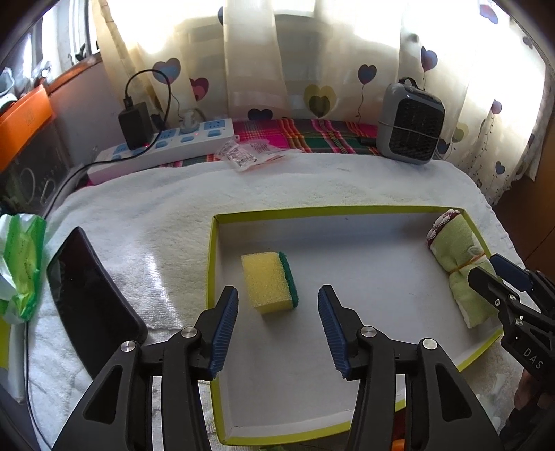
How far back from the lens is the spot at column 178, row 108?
Its depth is about 11.3 inches.
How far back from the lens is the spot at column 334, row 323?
Its depth is about 3.3 inches.
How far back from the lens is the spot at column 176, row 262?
Its depth is about 6.3 inches.
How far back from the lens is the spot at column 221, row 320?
Its depth is about 3.4 inches.
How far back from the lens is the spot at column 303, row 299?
Its depth is about 5.9 inches.
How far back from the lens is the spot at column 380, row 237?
Its depth is about 7.2 inches.
